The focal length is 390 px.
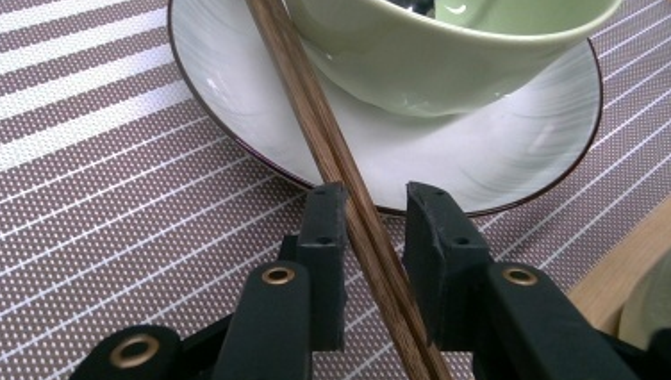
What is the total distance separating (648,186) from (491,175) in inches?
3.59

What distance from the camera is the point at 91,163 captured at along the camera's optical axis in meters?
0.146

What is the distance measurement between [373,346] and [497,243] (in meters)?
0.066

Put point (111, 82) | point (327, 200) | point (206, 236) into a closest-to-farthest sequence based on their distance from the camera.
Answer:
1. point (327, 200)
2. point (206, 236)
3. point (111, 82)

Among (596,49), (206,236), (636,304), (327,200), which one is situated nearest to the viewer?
(327,200)

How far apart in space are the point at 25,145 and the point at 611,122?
265mm

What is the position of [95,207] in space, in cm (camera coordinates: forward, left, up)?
(13.8, 8.6, -0.6)

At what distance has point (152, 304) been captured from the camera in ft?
0.415

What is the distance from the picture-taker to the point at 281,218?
0.147 metres

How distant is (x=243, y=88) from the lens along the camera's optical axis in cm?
16.1

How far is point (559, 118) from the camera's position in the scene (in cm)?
16.4

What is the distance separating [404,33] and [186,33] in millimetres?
86

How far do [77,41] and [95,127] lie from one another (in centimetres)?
4.8

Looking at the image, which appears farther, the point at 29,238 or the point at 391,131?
the point at 391,131

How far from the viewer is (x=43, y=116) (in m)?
0.151

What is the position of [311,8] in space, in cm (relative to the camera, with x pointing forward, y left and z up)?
(11.9, 0.7, 5.6)

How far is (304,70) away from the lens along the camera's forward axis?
0.120 meters

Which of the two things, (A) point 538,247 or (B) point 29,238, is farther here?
(A) point 538,247

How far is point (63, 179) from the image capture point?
0.463 feet

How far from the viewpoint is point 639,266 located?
161 millimetres

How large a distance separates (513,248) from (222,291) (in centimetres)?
11.4

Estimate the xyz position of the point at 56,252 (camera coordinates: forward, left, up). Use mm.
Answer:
(129, 94, -21)
